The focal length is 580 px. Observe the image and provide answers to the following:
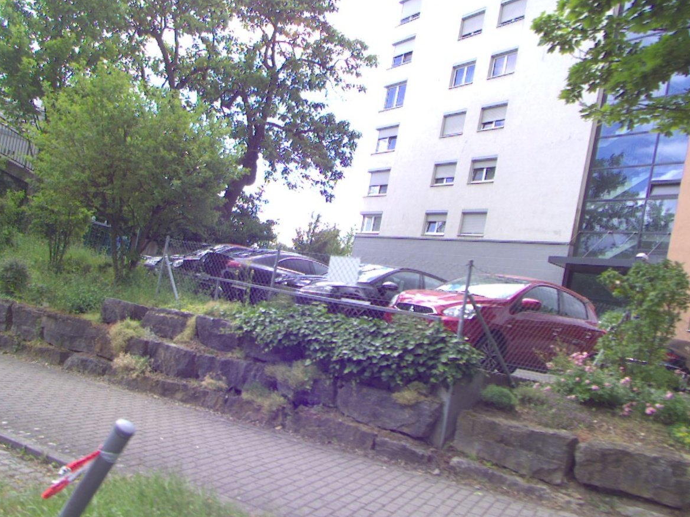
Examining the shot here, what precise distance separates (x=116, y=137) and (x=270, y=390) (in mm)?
6080

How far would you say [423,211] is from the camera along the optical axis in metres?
34.2

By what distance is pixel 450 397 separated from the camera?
5.87 metres

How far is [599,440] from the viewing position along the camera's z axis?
5388 mm

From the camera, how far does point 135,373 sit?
733 cm

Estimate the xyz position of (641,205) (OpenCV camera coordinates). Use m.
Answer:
(13.44, -2.26, 28.29)

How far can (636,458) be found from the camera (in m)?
5.02

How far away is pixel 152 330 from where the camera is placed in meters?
7.85

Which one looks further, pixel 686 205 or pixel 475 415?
pixel 686 205

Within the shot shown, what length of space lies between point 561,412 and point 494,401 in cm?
63

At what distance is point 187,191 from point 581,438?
319 inches

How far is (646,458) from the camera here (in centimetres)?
499

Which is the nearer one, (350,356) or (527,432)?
(527,432)

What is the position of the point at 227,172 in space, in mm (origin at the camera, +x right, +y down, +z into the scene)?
(-2380, -1664, 11595)

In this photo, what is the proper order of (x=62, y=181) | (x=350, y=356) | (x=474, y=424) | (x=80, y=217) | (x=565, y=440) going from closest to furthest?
1. (x=565, y=440)
2. (x=474, y=424)
3. (x=350, y=356)
4. (x=62, y=181)
5. (x=80, y=217)

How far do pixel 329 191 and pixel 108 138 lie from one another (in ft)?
56.2

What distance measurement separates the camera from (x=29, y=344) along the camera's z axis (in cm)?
862

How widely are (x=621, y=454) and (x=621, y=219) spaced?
978 inches

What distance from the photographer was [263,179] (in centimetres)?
3261

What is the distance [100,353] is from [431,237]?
87.6ft

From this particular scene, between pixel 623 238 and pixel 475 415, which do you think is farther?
pixel 623 238

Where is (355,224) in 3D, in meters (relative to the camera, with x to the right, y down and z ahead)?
(0.68, -2.48, 45.17)

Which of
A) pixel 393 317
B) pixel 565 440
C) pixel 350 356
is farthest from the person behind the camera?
pixel 393 317
